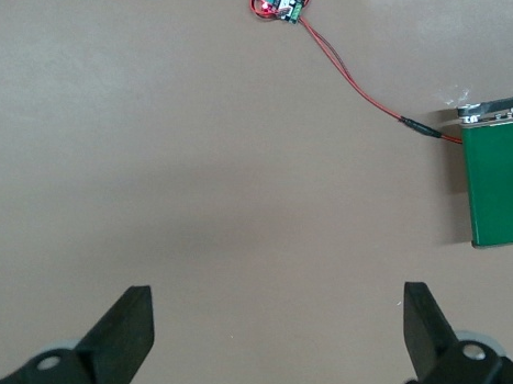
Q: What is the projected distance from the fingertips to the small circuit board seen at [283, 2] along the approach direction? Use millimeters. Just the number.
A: 400
